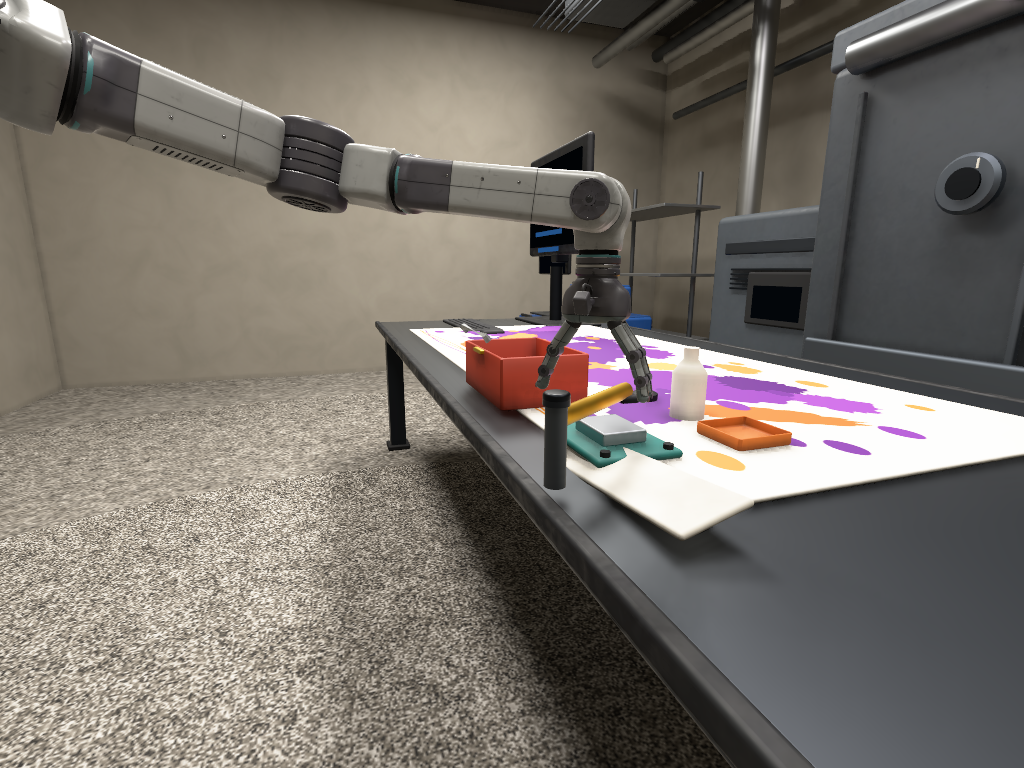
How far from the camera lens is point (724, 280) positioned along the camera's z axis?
3.479m

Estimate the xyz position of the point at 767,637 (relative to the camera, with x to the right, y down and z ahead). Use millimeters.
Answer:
(210, 208, 427)

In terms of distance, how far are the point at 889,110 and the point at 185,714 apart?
10.433ft

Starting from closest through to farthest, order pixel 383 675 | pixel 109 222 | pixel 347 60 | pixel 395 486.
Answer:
1. pixel 383 675
2. pixel 395 486
3. pixel 109 222
4. pixel 347 60

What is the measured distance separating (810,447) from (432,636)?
1.168m

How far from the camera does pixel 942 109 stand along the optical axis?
6.486 feet

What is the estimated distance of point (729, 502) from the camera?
567 millimetres

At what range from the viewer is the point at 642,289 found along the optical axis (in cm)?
634.6

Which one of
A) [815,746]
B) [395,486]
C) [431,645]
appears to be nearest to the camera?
[815,746]

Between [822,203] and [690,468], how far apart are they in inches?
91.74

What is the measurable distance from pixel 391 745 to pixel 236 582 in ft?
3.004

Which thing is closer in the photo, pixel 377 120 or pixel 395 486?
pixel 395 486

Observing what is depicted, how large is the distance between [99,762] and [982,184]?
9.882 ft

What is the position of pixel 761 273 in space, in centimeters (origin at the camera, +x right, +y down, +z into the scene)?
(151.5, -67.1, 315.3)

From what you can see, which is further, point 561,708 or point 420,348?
point 420,348

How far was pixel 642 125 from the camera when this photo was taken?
5.916m

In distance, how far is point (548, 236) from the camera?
2.931 m

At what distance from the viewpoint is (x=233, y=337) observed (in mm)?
4999

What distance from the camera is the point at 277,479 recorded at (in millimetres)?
2652

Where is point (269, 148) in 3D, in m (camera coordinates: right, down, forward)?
(-0.289, -0.280, 0.619)

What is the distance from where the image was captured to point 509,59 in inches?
208.83

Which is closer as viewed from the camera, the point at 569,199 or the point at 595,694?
the point at 569,199

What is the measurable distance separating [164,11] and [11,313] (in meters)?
2.758
